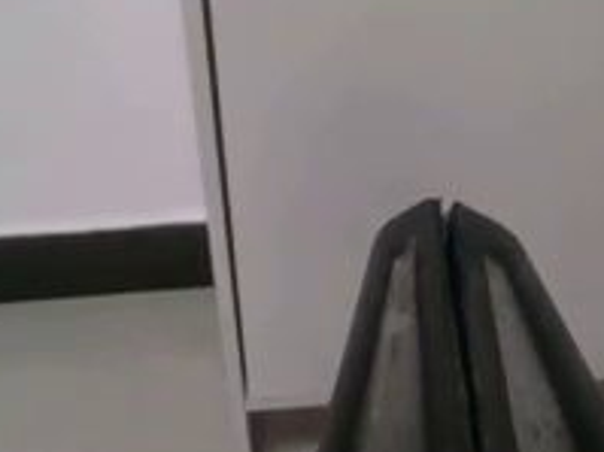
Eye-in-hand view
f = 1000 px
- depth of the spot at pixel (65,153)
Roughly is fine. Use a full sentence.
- The camera sees the spot at pixel (65,153) at a depth of 76 cm.
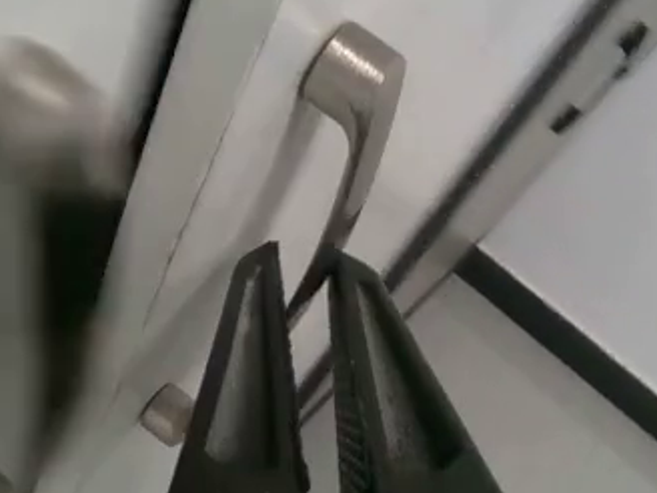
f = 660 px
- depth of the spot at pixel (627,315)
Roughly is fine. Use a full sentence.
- The camera sees the spot at pixel (627,315) at a depth of 109 cm.
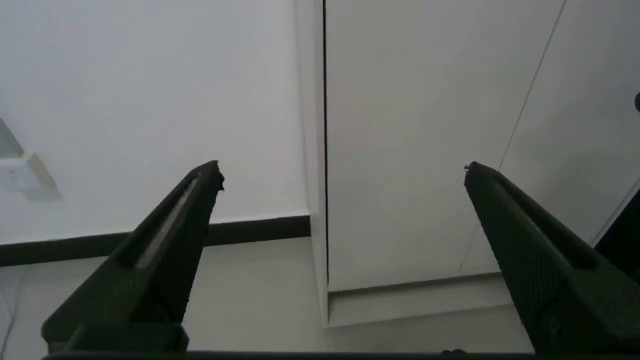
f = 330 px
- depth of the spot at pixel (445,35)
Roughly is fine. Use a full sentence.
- The camera sees the spot at pixel (445,35) at a depth of 32 cm.
